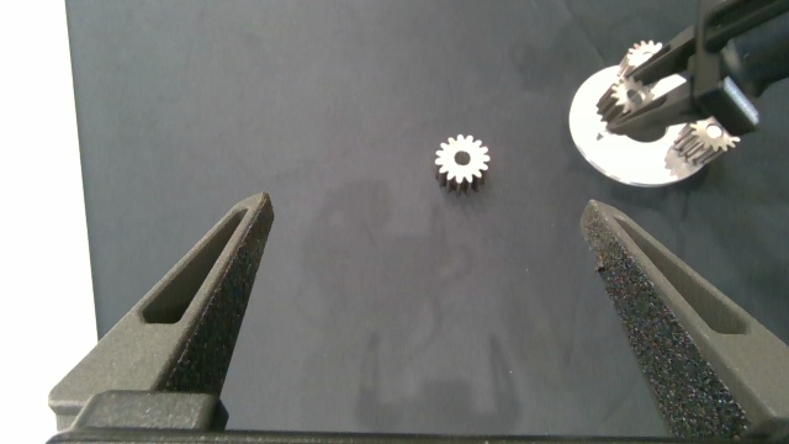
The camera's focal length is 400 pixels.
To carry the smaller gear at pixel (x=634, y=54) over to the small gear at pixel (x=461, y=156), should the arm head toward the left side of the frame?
Yes.
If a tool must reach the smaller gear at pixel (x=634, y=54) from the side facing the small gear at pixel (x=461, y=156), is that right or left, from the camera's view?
Left.
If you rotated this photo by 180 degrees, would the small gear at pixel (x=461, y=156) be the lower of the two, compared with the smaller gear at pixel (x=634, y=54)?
No.
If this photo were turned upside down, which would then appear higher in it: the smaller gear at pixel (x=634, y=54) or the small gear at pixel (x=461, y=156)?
The small gear.
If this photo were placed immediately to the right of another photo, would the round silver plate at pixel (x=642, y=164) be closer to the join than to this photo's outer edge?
No.
